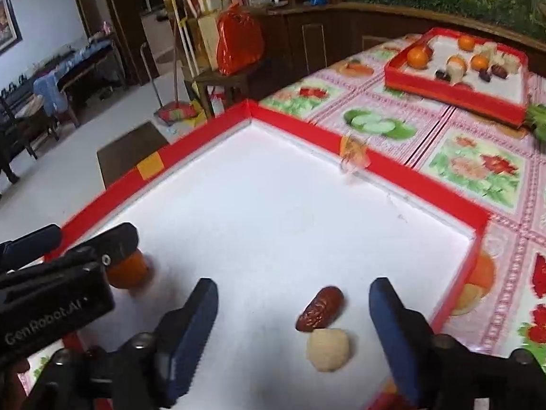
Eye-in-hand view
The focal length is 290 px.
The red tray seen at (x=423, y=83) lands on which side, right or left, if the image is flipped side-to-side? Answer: Left
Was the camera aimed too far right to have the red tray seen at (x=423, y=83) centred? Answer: No
